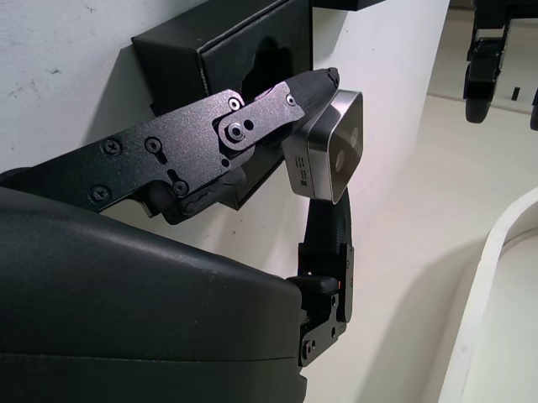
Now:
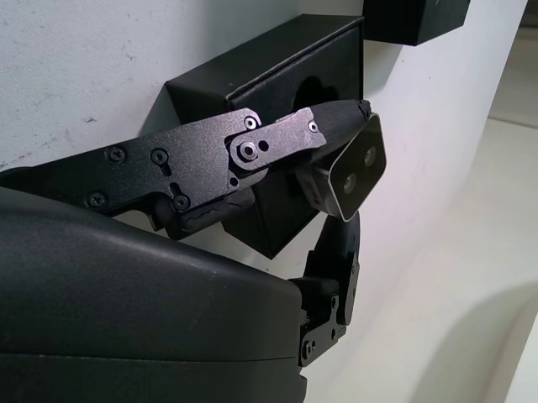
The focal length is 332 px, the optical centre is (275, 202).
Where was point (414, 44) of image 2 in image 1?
[355, 9]
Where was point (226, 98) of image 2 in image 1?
[197, 52]
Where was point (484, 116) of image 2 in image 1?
[419, 86]
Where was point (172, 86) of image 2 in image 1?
[139, 42]
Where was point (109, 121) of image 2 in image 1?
[75, 74]
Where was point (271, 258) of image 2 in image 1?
[237, 209]
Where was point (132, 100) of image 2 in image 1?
[96, 53]
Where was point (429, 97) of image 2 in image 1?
[370, 66]
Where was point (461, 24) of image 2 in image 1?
out of view
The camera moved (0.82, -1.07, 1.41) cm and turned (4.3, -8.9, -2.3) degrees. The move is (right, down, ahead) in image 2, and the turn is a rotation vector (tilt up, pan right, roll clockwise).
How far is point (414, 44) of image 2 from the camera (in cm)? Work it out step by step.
Same point in image 1: (355, 9)
Lens distortion: small
Corrected for the turn = (355, 9) rotated by (-4.3, 8.9, 2.3) degrees = (415, 36)
Disparity in y = 36 - 44 = -8 px, too small to triangulate
Depth by eye ≈ 19.9 cm
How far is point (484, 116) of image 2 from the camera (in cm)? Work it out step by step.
Same point in image 1: (419, 86)
Lens distortion: small
Corrected for the turn = (419, 86) rotated by (-4.3, 8.9, 2.3) degrees = (485, 112)
Disparity in y = 112 - 116 = -4 px, too small to triangulate
Depth by eye ≈ 66.3 cm
